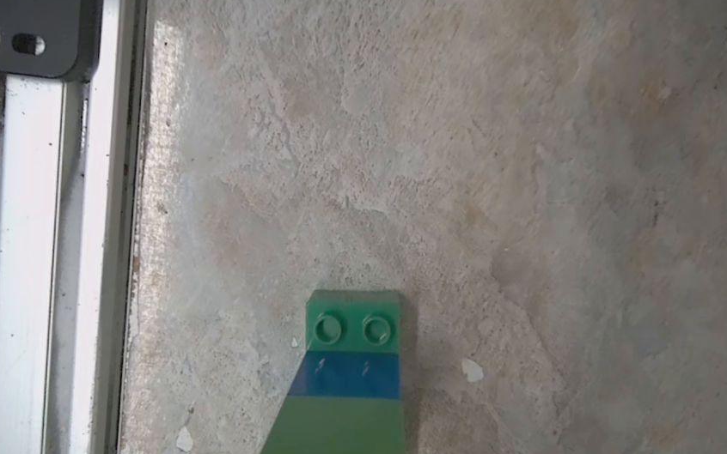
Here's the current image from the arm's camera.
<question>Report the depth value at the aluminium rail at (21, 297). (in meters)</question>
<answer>roughly 0.210 m</answer>
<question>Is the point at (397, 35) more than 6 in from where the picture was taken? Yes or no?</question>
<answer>yes</answer>
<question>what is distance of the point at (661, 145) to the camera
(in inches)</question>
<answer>roughly 8.2 in</answer>
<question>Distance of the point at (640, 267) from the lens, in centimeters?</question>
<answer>roughly 21.4 cm</answer>
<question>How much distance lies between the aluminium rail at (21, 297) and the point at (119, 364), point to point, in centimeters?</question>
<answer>roughly 4.2 cm</answer>
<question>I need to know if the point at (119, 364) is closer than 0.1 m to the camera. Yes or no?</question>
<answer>no</answer>
